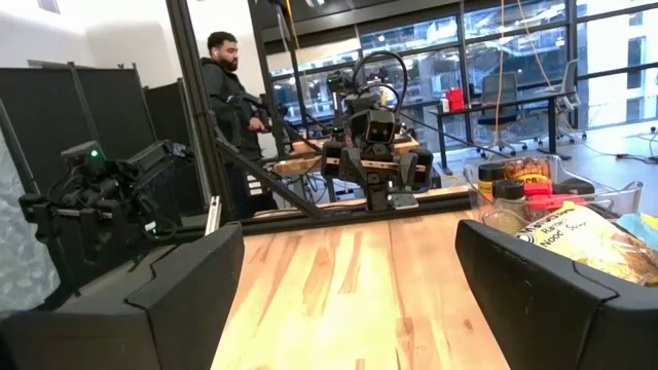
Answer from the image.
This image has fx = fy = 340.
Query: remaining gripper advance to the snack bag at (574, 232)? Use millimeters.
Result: 203 millimeters or so.
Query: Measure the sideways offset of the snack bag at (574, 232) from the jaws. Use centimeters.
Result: About 24.1 centimeters to the right.
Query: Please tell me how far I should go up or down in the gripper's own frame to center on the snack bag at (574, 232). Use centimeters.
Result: Shift 11.0 centimeters down.
